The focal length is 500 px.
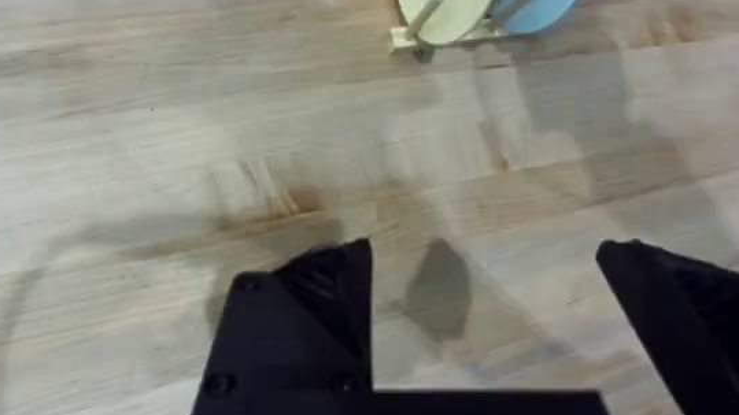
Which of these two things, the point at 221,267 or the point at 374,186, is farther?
the point at 374,186

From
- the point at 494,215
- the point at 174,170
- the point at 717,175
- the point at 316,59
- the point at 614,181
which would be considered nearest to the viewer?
the point at 174,170

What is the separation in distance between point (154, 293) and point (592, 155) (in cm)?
37.5

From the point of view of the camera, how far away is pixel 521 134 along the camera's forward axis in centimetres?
42.6

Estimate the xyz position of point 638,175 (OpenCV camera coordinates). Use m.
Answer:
(0.247, -0.029, 0.458)

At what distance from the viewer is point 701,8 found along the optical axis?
1.667 ft

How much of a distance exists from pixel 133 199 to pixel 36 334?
0.325 ft

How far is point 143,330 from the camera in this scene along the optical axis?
32.1 cm

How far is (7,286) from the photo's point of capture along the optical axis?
0.302 meters

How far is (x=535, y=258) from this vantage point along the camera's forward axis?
41.5 centimetres

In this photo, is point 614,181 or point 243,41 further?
point 614,181

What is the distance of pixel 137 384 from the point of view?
317 mm

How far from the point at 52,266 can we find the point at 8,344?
5.1 centimetres

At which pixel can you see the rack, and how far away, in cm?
(414, 39), 38.6 cm

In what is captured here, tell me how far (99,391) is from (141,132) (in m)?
0.167

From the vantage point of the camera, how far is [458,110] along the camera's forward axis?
410 mm

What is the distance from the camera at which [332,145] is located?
0.374m

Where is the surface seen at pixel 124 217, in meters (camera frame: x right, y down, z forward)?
(-0.160, 0.006, 0.326)
